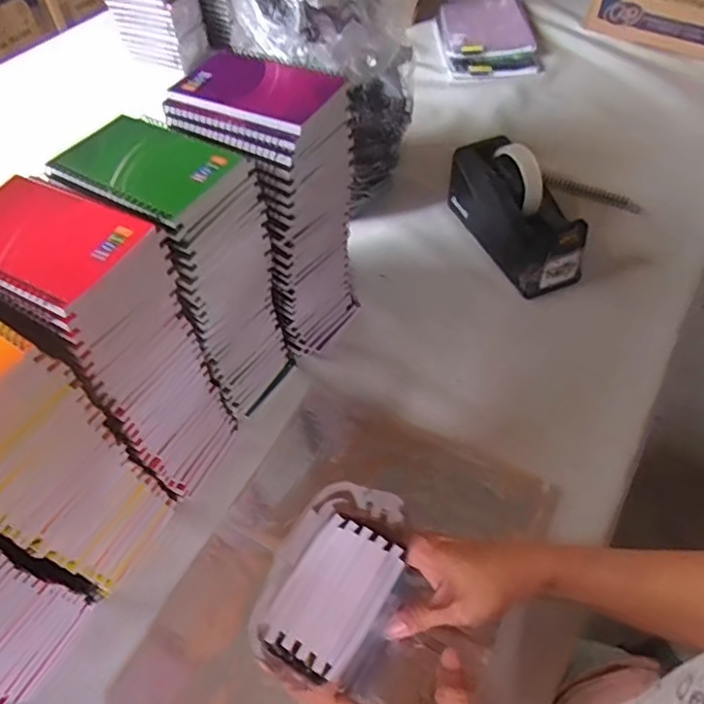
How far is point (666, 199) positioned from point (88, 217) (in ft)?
2.71

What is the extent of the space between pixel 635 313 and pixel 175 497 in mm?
553

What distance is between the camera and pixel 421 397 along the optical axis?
0.59m

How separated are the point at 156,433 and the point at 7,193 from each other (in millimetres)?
207

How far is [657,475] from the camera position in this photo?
52.49 inches

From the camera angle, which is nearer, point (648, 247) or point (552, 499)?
point (552, 499)

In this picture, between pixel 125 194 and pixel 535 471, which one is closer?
pixel 125 194

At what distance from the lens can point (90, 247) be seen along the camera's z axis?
35.5 cm

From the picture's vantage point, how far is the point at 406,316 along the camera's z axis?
0.66 m

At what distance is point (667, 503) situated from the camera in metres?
1.30

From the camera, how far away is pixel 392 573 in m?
0.36

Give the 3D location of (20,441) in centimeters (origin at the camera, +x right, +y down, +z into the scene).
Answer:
(-19.9, 5.4, 33.7)

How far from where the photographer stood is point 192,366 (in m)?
0.47

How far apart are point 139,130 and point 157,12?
0.62m

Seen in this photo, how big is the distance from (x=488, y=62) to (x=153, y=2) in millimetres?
555

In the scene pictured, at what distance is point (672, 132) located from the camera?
859 mm

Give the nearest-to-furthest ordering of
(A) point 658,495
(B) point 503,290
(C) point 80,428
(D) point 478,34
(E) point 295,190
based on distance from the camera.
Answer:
1. (C) point 80,428
2. (E) point 295,190
3. (B) point 503,290
4. (D) point 478,34
5. (A) point 658,495

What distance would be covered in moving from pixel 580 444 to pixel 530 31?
809 mm

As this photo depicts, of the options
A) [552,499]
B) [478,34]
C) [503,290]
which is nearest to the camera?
[552,499]

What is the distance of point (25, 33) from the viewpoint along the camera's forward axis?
1470 mm

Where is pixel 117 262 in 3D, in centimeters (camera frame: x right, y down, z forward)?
(-14.8, -5.7, 35.2)

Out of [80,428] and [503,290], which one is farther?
[503,290]

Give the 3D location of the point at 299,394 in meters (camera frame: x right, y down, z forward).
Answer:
(-0.056, 0.045, 0.593)
